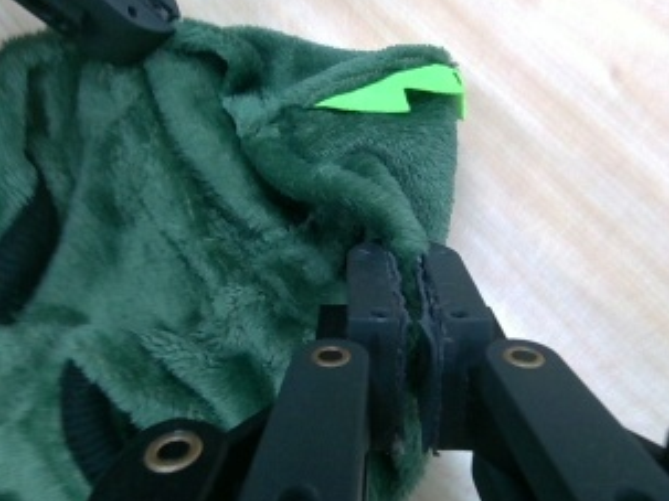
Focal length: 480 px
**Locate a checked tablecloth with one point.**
Not in frame

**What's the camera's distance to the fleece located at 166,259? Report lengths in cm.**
Approx. 11.9 cm

